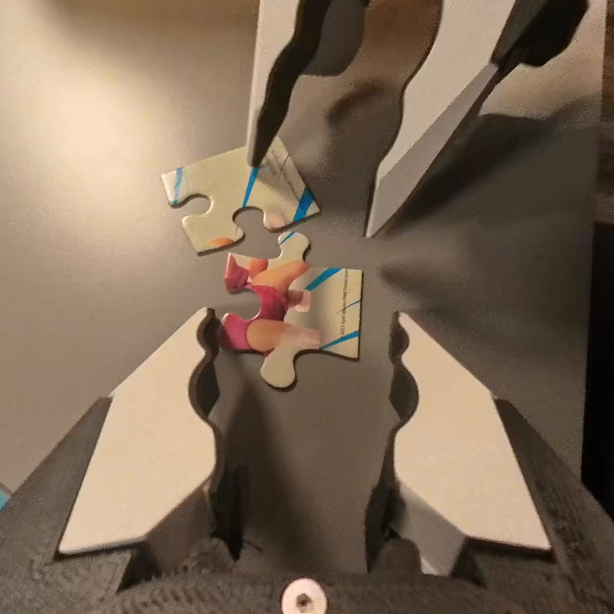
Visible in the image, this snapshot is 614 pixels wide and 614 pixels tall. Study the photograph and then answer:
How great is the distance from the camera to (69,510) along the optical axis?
6.1 centimetres

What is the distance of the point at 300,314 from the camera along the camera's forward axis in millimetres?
155

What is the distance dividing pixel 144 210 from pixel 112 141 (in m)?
0.041

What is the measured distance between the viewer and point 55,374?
5.52 inches

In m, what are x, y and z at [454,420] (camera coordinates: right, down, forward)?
(0.034, 0.027, 0.082)

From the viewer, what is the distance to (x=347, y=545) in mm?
121

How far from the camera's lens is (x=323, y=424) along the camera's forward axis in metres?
0.138

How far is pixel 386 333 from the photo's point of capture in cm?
15.4

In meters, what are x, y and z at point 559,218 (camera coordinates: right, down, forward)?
(0.119, -0.039, 0.180)

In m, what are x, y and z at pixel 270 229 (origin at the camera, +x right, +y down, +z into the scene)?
(-0.017, -0.032, 0.170)

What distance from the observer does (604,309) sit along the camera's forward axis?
27.6 cm

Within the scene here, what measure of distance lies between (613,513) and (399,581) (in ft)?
0.763

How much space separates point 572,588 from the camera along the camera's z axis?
50mm

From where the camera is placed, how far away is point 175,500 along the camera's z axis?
63 millimetres
